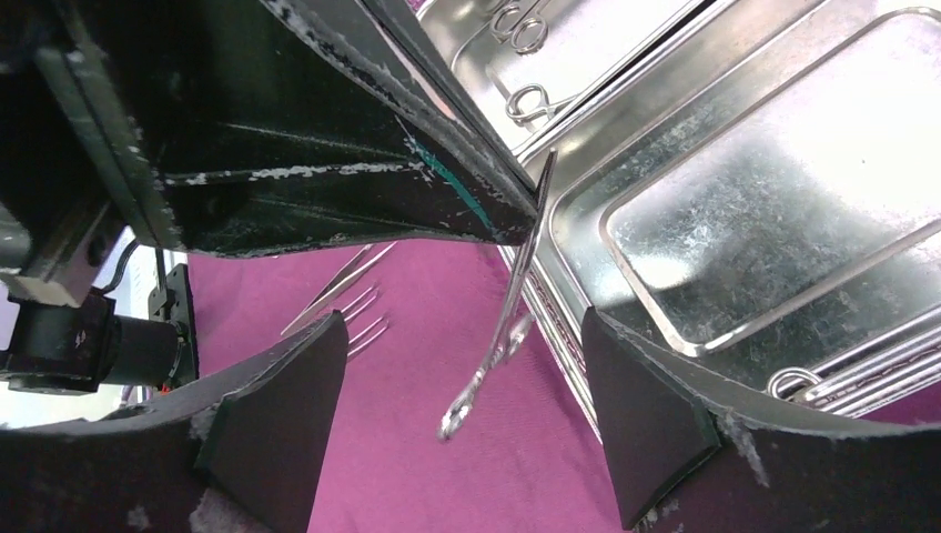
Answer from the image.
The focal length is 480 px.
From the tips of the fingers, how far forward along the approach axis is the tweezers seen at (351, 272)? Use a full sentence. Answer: For the fingertips to be even with the tweezers seen at (351, 272), the arm must advance 6.0 inches.
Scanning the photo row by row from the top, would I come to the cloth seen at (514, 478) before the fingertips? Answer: Nope.
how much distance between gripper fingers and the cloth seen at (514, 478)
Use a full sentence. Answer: Distance from the claw tips to the cloth seen at (514, 478) is estimated at 6.0 inches.
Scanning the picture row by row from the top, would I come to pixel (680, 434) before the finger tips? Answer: Nope.
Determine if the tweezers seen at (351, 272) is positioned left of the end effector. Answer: Yep
